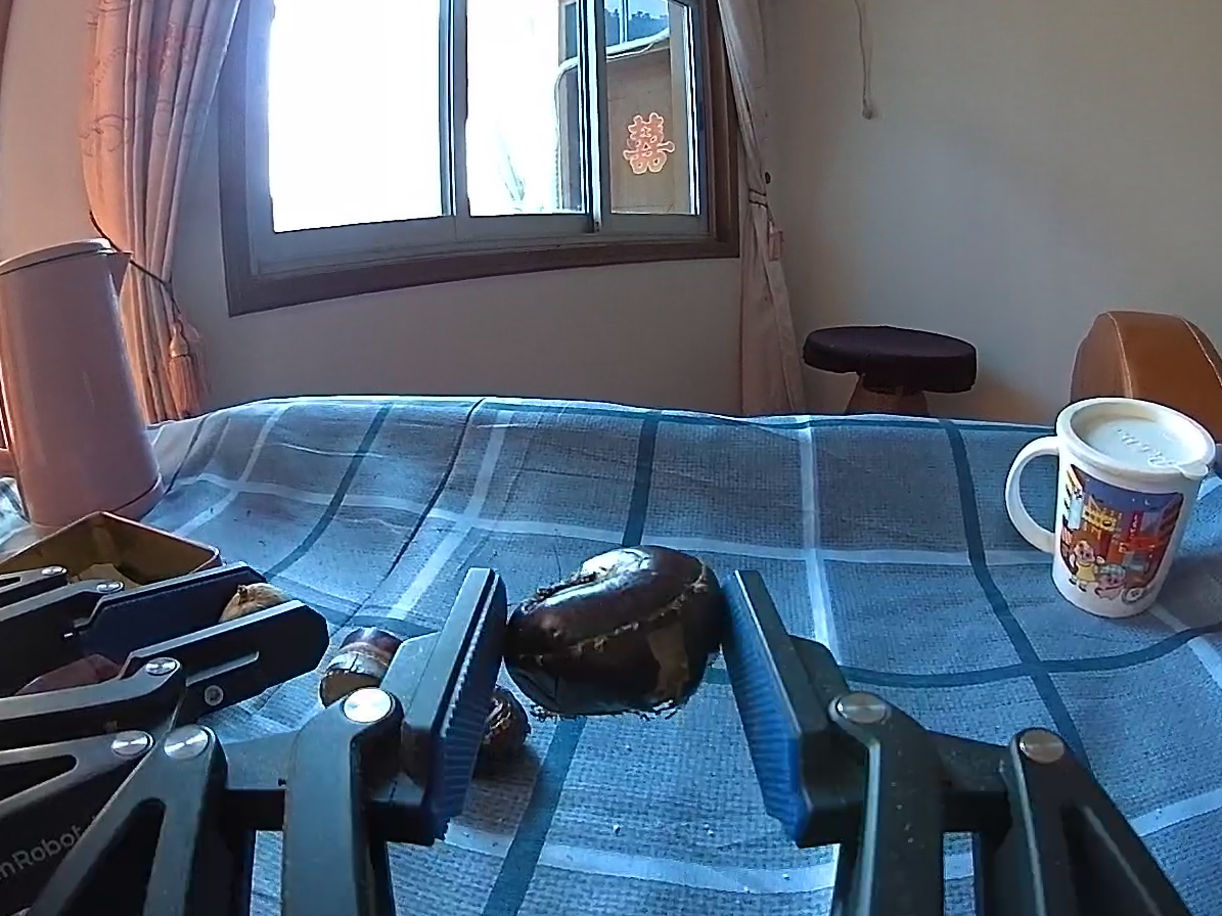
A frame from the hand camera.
If a sensor reports each object's distance from the lens in meters, which reading would be lower, the lid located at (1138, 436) or the dark wrinkled fruit located at (627, 635)?
the dark wrinkled fruit
Would the dark wrinkled fruit located at (627, 635) take up less of the picture if it were relocated to the pink kettle's position?
yes
Pulling a blind down over this picture from the top, which disappears first: the dark wrinkled fruit located at (627, 635) or the lid?
the lid
If this photo were mirrored left-to-right, would the pink kettle appear on the left or right of the lid?
right
If the robot shifts sideways to the camera's left, does it go away from or toward the pink kettle?
toward
On a centred gripper, which side is a bumper pad against the lid least needed, left or right?
left
